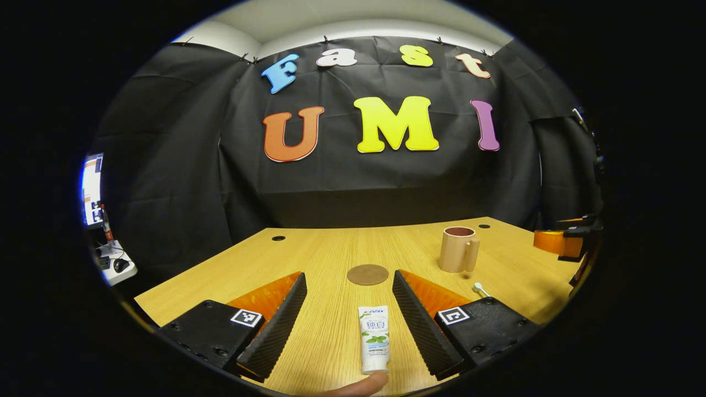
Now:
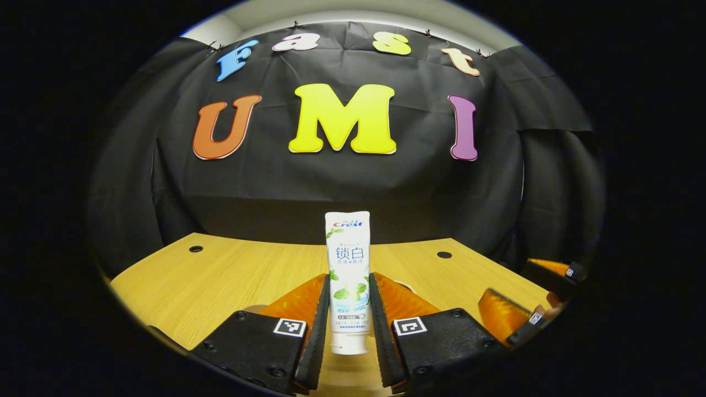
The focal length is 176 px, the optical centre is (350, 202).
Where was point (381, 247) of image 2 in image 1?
[437, 226]
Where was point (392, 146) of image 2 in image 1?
[436, 144]
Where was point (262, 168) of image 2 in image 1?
[337, 166]
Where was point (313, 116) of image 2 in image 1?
[373, 124]
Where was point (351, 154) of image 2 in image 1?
[406, 151]
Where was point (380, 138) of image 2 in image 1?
[427, 138]
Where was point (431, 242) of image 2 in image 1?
[474, 220]
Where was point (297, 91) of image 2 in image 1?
[355, 104]
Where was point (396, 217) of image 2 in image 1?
[445, 200]
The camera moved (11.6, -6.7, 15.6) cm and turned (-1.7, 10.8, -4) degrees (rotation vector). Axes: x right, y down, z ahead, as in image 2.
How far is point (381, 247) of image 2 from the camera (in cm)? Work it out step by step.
In image 1: (437, 226)
Lens distortion: too large to triangulate
Estimated depth ≈ 57.8 cm
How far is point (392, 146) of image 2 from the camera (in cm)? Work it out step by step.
In image 1: (436, 144)
Lens distortion: too large to triangulate
Estimated depth ≈ 54.5 cm
